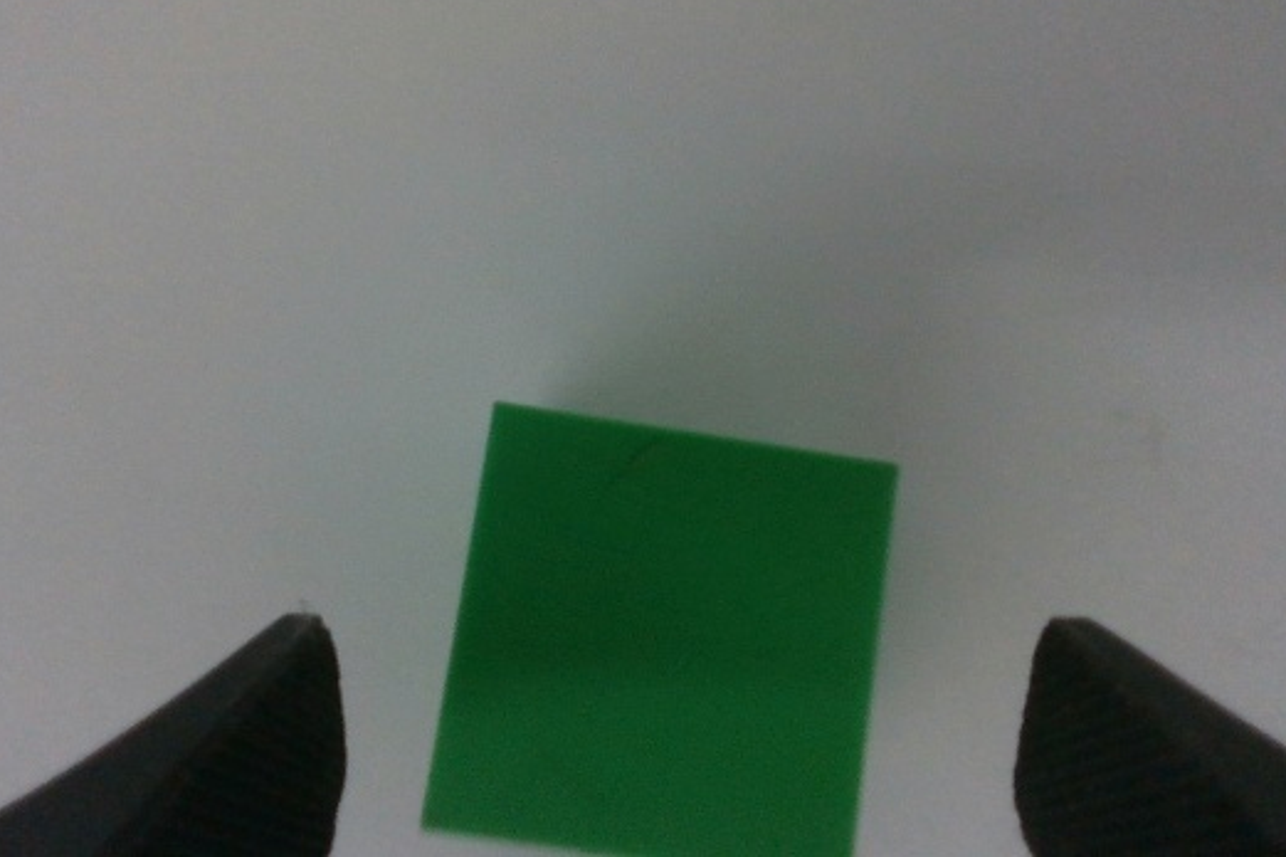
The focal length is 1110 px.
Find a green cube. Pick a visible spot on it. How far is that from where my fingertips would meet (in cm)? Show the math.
Where the fingertips would meet: pixel (679, 708), depth ≈ 11.9 cm
Green cube: pixel (657, 697), depth ≈ 13.4 cm
Ahead = object depth − fingertip depth = 13.4 − 11.9 = 1.5 cm
Right of the fingertips ≈ -0.2 cm
Down from the fingertips ≈ 0.3 cm
Distance = √(ahead² + right² + down²) = √(1.5² + (-0.2)² + 0.3²) = 1.5 cm
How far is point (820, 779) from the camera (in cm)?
13.6
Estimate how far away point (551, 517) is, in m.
0.136
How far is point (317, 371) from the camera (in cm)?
17.7
